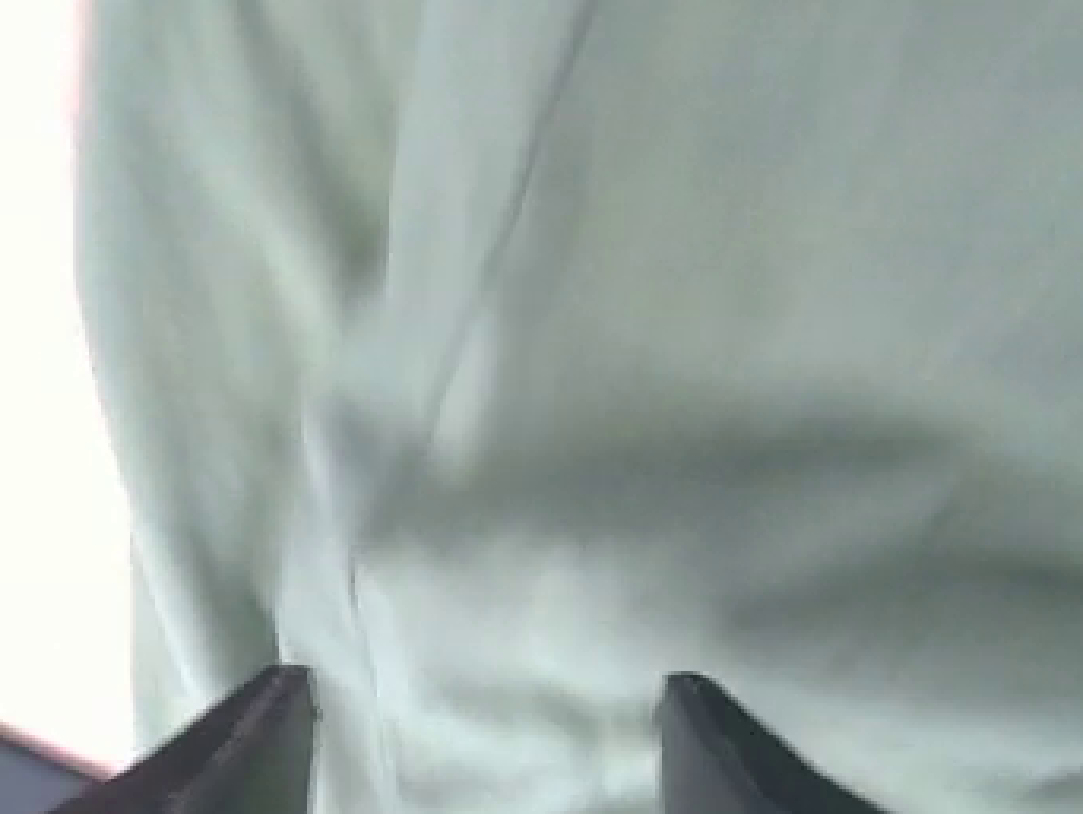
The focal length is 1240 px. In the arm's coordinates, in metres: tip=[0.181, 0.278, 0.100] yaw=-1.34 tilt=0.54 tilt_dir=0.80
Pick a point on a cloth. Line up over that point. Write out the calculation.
Cloth: at (790, 242)
Going straight down, the gripper lands at: (632, 462)
Error right in the image ≈ 0.023 m
Error up in the image ≈ 0.040 m
Image right, in the arm's axes = (cos(yaw), sin(yaw)) = (cos(-1.34), sin(-1.34)) = (0.229, -0.973)
Image up, in the arm's axes = (-sin(yaw), cos(yaw)) = (0.973, 0.229)
Move = error right · image right + error up · image up = 0.023 · (0.229, -0.973) + 0.040 · (0.973, 0.229) = (0.044, -0.013) m
New position = tip + move = (0.181, 0.278) + (0.044, -0.013) = (0.225, 0.265) m
Distance to move = √(0.044² + (-0.013)²) = 0.046 m
Lined up already (within 0.02 m)? 0.046 ≥ 0.02, so no
